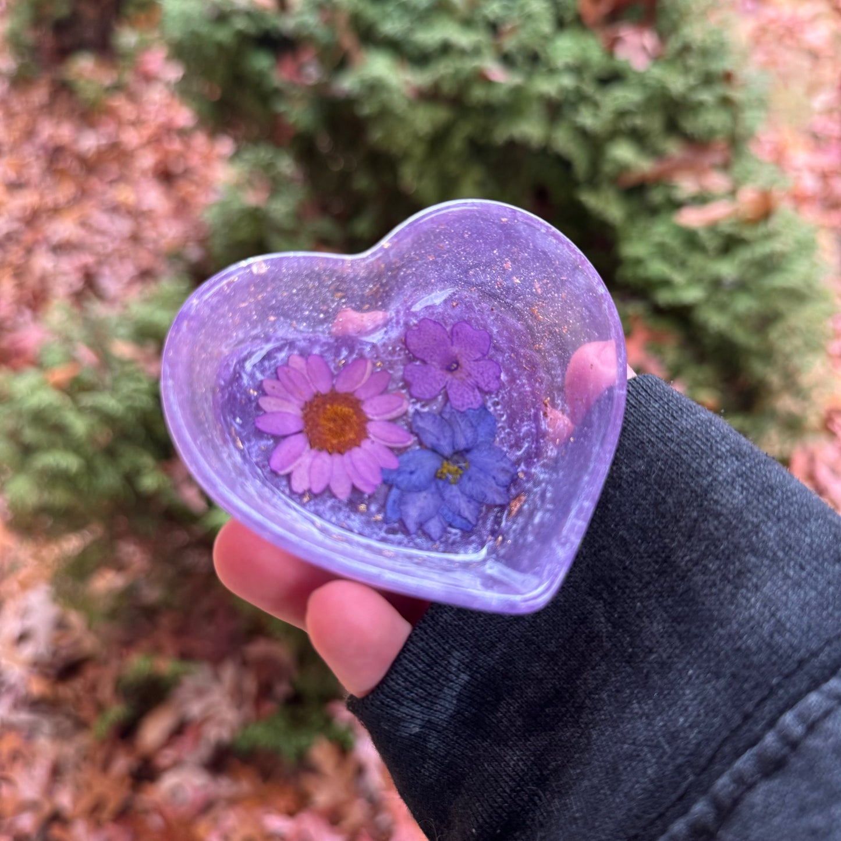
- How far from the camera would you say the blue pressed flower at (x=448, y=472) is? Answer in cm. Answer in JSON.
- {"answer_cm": 23.3}
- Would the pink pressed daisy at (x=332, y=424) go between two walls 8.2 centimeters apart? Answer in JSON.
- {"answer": true}
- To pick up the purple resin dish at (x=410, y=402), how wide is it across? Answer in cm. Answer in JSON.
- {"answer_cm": 9.5}
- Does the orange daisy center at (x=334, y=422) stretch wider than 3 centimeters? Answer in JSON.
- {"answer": false}
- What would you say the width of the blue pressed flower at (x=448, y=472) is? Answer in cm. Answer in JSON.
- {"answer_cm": 3.0}
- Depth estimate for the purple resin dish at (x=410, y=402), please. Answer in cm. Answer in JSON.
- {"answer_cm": 23.7}
